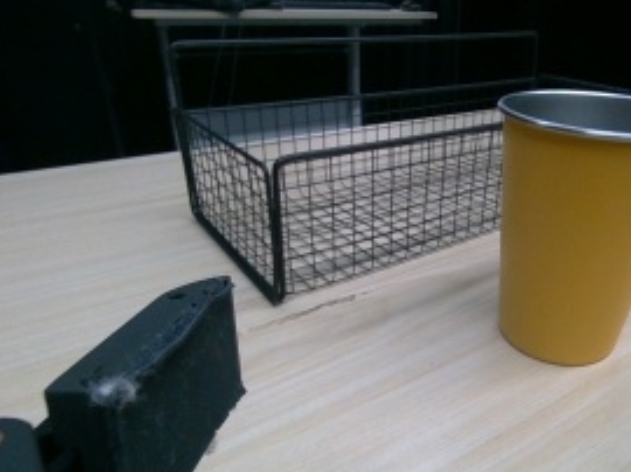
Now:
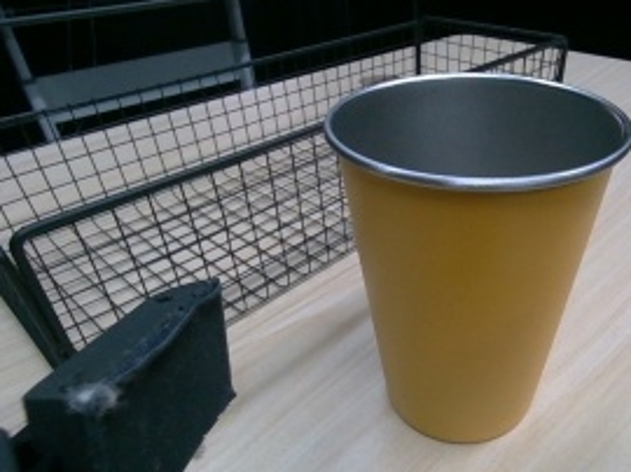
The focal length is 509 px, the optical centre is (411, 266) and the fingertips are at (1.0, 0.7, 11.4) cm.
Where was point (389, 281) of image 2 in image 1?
[528, 210]
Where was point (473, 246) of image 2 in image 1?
[594, 182]
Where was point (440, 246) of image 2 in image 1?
[571, 180]
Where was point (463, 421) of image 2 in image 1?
[560, 341]
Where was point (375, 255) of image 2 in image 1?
[521, 191]
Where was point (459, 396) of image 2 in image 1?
[561, 313]
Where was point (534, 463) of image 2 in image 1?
[613, 385]
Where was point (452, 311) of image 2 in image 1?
[570, 234]
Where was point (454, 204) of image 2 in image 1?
[586, 149]
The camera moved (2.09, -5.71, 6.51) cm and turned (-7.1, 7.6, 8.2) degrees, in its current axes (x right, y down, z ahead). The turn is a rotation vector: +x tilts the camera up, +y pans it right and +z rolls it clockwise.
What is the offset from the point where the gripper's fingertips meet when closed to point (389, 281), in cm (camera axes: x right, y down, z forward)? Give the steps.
In image 1: (528, 210)
Lens distortion: small
Corrected for the turn = (528, 210) rotated by (7.1, -7.6, -8.2) degrees = (447, 135)
Disparity in y = 135 - 281 = -146 px
Pixels from centre = 135 - 266 = -131 px
Depth = (focal length * move down - pixels from centre * move ahead) / disparity = (509 * (-5.71) - (-131) * 6.51) / (-146) = (-2906.39 - (-852.81)) / (-146) = -2053.58 / (-146) = 14.1 cm
Right of the camera = (x - centre x) * depth / focal length = (389 - 411) * 14.1 / 509 = -0.6 cm
Down from the camera = (y - centre y) * depth / focal length = (281 - 266) * 14.1 / 509 = 0.4 cm
From the fingertips = (right, down, depth) - fingertips = (-0.6, 0.4, 14.1) - (1.0, 0.7, 11.4) = (-1.6, -0.3, 2.7) cm
Is that point where the fingertips would close? no
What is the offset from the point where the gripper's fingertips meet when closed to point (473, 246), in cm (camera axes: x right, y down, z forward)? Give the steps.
In image 1: (594, 182)
Lens distortion: small
Corrected for the turn = (594, 182) rotated by (7.1, -7.6, -8.2) degrees = (507, 99)
Disparity in y = 99 - 246 = -147 px
Pixels from centre = 99 - 266 = -167 px
Depth = (focal length * move down - pixels from centre * move ahead) / disparity = (509 * (-5.71) - (-167) * 6.51) / (-147) = (-2906.39 - (-1087.17)) / (-147) = -1819.22 / (-147) = 12.4 cm
Right of the camera = (x - centre x) * depth / focal length = (473 - 411) * 12.4 / 509 = 1.5 cm
Down from the camera = (y - centre y) * depth / focal length = (246 - 266) * 12.4 / 509 = -0.5 cm
From the fingertips = (right, down, depth) - fingertips = (1.5, -0.5, 12.4) - (1.0, 0.7, 11.4) = (0.5, -1.2, 1.0) cm
Is that point where the fingertips would close? maybe
